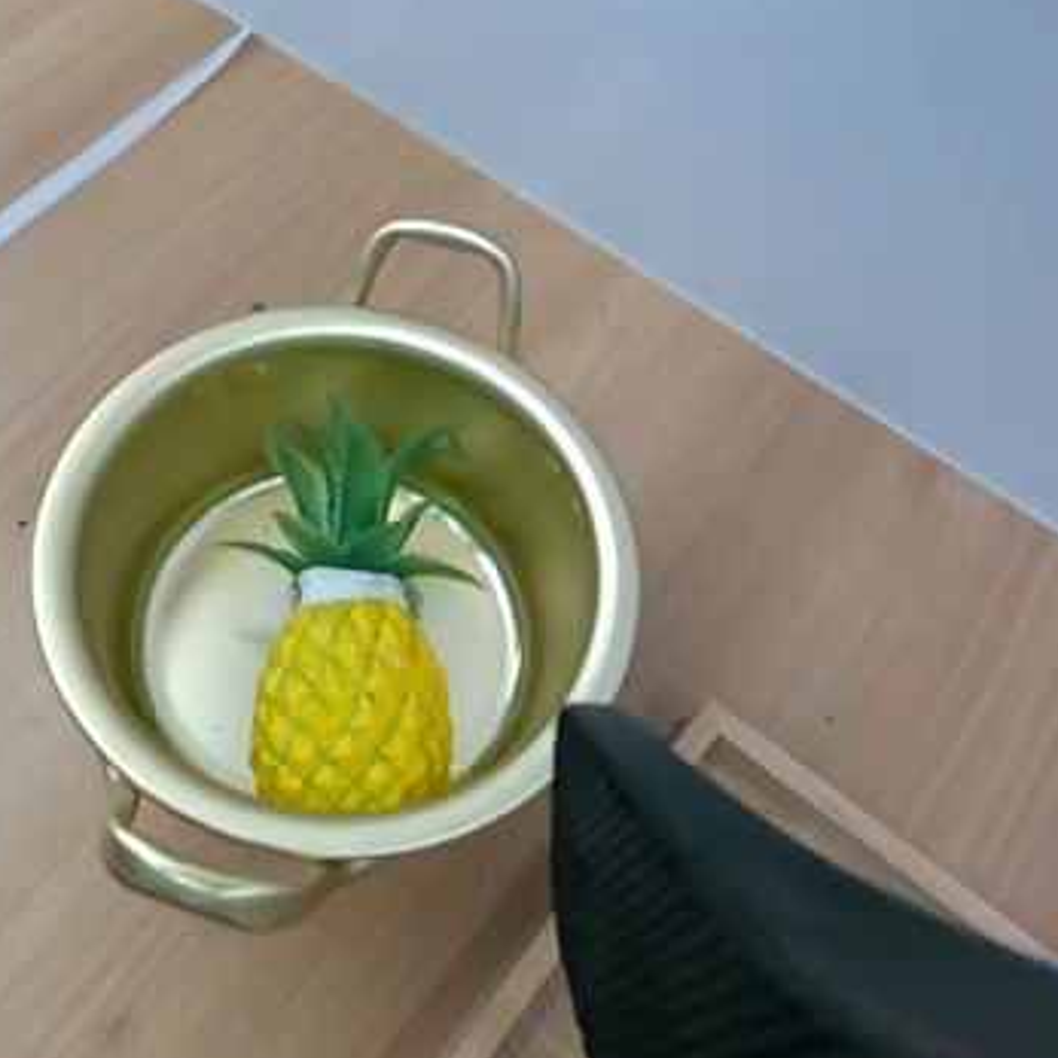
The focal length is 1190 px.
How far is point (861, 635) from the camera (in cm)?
39.9
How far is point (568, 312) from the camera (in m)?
0.467
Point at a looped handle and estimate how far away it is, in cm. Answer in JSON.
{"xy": [434, 233], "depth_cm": 36.6}
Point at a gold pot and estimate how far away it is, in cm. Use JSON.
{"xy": [157, 620], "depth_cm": 37.9}
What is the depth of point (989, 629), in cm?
40.3
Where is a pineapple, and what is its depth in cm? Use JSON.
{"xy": [355, 711], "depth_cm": 31.6}
